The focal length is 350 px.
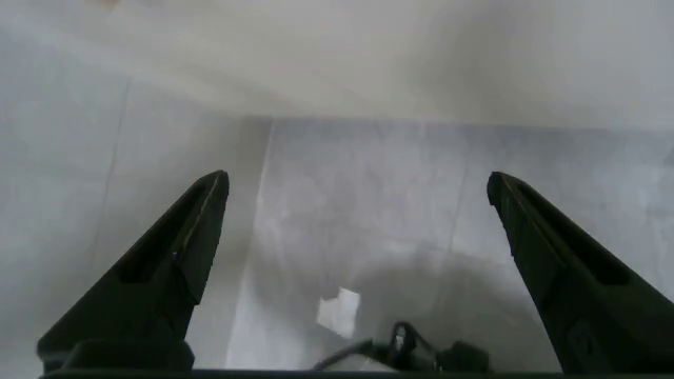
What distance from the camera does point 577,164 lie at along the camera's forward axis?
57.1 centimetres

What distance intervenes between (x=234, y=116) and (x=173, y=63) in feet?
0.954

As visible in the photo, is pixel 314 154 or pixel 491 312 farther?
pixel 314 154

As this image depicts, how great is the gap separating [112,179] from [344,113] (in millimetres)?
490

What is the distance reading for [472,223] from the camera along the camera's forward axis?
657mm

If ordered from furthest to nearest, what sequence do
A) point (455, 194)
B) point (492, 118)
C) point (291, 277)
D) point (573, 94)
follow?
1. point (291, 277)
2. point (455, 194)
3. point (492, 118)
4. point (573, 94)

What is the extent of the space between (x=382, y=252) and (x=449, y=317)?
186 millimetres

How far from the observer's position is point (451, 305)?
658 millimetres

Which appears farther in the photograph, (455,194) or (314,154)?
(314,154)

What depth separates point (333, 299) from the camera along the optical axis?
0.818m

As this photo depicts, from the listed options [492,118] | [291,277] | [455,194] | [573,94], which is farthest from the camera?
[291,277]

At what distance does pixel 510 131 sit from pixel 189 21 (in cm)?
55.8

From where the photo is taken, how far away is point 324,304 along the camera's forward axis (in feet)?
2.726

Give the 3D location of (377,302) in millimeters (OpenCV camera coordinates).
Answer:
(92, 246, 750)

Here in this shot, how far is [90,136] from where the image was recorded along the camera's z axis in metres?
0.636

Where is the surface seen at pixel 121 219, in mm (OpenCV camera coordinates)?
(-455, 64, 734)

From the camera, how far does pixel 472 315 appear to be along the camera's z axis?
63.4 cm

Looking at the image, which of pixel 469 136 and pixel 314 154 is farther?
pixel 314 154

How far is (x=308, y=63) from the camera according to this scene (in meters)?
0.471

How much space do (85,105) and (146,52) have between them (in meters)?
0.164

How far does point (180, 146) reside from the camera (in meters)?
0.795

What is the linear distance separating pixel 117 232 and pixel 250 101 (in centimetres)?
39.9

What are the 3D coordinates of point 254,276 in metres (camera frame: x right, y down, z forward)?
(-0.231, 0.249, 0.989)
